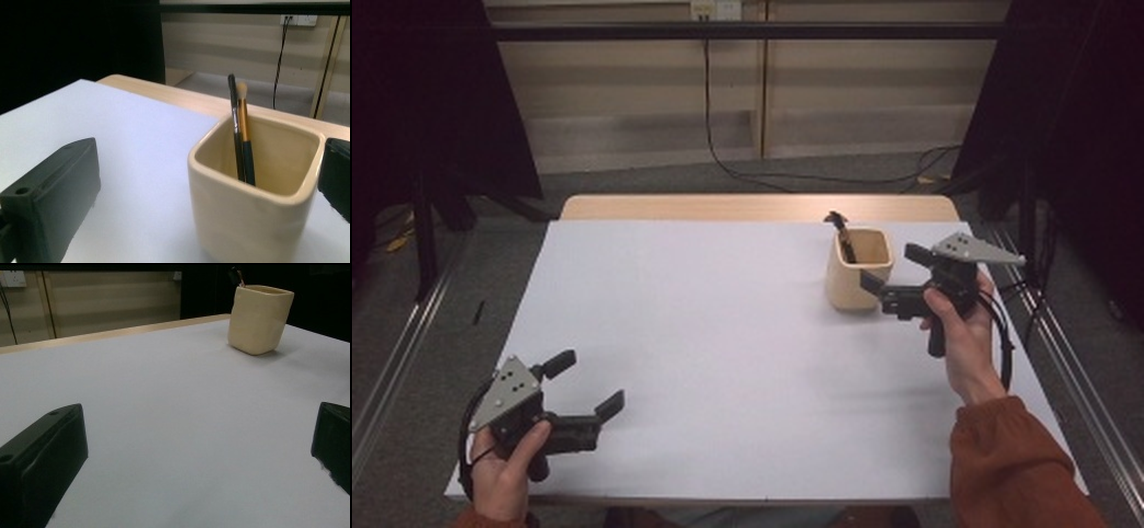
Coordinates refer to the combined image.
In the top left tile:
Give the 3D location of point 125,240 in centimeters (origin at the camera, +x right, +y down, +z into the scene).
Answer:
(-5.0, 11.0, 24.2)

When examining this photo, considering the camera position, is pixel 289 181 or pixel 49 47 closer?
pixel 289 181

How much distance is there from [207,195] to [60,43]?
1029mm

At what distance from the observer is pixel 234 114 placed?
0.20 meters

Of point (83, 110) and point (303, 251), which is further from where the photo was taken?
point (83, 110)

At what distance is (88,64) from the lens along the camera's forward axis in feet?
3.63

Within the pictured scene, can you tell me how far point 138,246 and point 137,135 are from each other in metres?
0.19

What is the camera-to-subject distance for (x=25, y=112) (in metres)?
0.52

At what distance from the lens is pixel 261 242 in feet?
0.49

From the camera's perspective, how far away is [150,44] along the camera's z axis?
1304 mm

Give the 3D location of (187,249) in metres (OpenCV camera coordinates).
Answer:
(0.012, 0.112, 0.226)

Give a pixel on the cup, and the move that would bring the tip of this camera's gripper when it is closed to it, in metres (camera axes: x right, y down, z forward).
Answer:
[252,218], offset (0.032, 0.047, 0.031)

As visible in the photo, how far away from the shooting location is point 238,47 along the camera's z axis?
142.2 cm

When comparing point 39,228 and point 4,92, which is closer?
point 39,228

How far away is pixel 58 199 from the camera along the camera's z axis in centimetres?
6.7

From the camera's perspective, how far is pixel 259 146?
0.21 meters

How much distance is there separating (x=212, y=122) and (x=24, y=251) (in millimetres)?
355

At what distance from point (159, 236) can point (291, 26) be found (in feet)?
4.29
